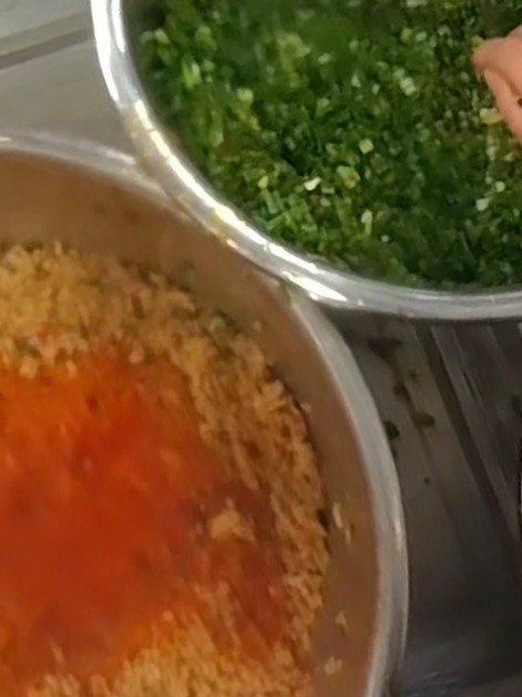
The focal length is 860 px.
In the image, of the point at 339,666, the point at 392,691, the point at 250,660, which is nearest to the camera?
the point at 392,691

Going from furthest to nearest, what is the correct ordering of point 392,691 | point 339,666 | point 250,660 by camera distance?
point 250,660 → point 339,666 → point 392,691

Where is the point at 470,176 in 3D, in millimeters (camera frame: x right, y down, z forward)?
(135, -111, 539)

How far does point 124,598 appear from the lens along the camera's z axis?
0.551m

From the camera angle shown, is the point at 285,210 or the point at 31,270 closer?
the point at 285,210

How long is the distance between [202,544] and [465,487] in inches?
6.82

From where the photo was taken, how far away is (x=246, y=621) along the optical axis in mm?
539

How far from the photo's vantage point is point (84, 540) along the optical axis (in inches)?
21.94

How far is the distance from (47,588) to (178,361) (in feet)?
0.495

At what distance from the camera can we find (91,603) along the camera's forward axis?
0.551 metres

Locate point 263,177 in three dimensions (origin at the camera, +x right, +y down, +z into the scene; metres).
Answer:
(0.002, -0.104, 0.518)

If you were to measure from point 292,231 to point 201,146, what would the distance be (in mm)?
81

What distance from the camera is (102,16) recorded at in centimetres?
46.7

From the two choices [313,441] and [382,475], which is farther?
[313,441]

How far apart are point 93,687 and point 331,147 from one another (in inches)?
13.82

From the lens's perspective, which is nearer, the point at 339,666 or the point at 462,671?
the point at 339,666

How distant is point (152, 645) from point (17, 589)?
87 mm

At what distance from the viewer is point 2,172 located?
1.809ft

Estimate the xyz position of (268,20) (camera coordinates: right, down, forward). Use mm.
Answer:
(4, -226, 575)

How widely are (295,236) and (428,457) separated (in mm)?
186

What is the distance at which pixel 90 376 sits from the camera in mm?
567

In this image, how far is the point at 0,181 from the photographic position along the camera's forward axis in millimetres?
556

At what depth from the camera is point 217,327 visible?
0.549 meters
